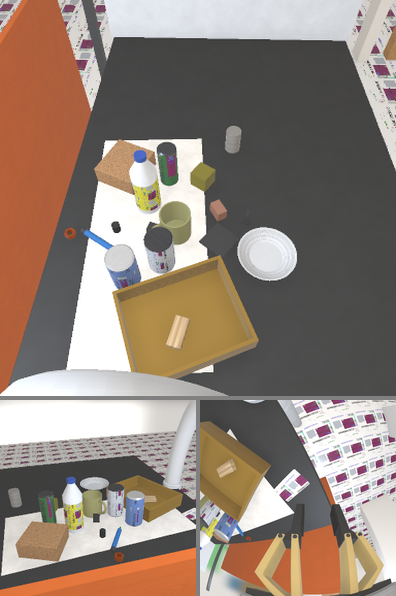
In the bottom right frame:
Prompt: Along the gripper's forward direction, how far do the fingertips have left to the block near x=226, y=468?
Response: 8.4 cm.

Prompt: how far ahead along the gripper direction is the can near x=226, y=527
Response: 1.3 cm.

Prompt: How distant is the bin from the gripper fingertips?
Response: 26.8 cm.

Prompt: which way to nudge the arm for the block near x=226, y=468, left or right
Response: Left.

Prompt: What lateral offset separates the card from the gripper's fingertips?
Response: Left by 5.7 cm.

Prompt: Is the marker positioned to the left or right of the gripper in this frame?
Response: Left.

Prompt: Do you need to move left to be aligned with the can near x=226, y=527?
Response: Yes.

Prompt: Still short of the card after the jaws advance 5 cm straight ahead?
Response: Yes.

